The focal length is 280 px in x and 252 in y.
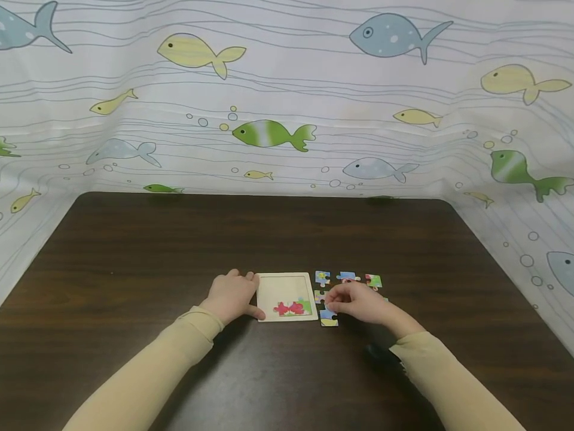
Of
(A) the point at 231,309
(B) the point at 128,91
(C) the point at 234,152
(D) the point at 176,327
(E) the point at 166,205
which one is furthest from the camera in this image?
(E) the point at 166,205

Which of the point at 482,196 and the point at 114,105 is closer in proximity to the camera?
the point at 114,105

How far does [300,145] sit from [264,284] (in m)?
0.335

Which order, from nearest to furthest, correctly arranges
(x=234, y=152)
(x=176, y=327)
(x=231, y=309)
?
(x=176, y=327) < (x=231, y=309) < (x=234, y=152)

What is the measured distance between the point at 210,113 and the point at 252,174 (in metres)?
0.190

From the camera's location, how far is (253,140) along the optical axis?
1.933 feet

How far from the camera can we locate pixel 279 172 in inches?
26.55

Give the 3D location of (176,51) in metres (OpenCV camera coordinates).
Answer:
(-0.185, -0.304, 0.448)

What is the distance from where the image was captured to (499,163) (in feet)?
2.125

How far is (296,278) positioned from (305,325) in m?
0.105

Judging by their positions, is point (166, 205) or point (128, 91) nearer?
point (128, 91)

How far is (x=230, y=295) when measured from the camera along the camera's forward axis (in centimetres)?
42.7

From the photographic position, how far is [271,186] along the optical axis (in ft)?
2.336

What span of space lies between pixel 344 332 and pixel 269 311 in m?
0.136

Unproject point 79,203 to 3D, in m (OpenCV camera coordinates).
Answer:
(-0.530, -0.033, 0.658)

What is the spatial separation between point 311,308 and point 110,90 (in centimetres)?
56.5

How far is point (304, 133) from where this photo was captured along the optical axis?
0.593 m

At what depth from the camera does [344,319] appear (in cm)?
51.8

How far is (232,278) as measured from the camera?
0.473 m

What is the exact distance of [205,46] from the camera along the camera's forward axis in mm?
444

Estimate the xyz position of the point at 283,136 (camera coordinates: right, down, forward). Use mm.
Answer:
(-8, -187, 592)

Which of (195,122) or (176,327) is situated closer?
(176,327)

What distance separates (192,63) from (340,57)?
0.827ft
